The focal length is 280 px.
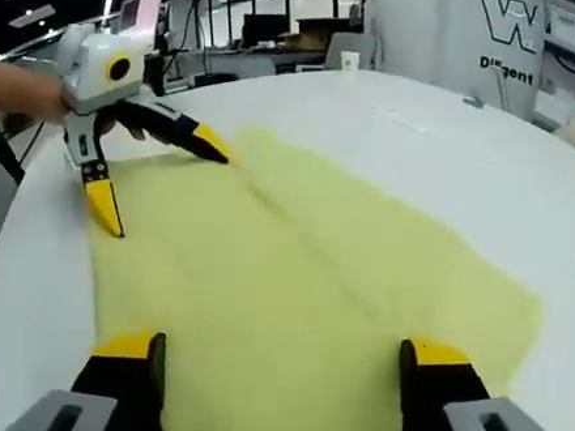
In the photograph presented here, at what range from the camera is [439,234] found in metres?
0.168

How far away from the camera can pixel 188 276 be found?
5.46 inches

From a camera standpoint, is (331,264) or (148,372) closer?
(148,372)

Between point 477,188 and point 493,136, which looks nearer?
point 477,188

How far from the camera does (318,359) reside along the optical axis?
0.329ft

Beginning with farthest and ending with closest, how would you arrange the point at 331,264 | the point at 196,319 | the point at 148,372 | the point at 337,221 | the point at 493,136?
the point at 493,136 → the point at 337,221 → the point at 331,264 → the point at 196,319 → the point at 148,372

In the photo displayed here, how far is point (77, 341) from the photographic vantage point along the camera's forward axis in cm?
13.1

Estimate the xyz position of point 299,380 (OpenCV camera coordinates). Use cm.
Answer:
(0.6, 6.4, 9.3)

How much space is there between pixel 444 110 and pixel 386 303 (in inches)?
16.19

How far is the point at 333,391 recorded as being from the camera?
0.290 ft

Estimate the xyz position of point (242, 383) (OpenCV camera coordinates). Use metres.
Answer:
(-0.017, 0.066, 0.092)

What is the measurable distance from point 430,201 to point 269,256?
138 millimetres

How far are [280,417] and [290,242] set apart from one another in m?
0.097

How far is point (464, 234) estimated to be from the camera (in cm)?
16.4

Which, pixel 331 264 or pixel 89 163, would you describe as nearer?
pixel 331 264

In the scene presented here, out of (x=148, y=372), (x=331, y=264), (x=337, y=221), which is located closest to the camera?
(x=148, y=372)

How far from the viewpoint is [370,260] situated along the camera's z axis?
0.146m

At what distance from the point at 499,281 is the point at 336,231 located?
0.364ft

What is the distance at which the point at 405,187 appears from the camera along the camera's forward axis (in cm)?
22.1

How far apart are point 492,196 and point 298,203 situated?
17.2 centimetres

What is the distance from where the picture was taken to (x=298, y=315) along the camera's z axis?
11.9cm

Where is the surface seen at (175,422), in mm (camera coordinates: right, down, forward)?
(-41, 79, 76)

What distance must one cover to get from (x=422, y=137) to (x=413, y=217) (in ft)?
0.557
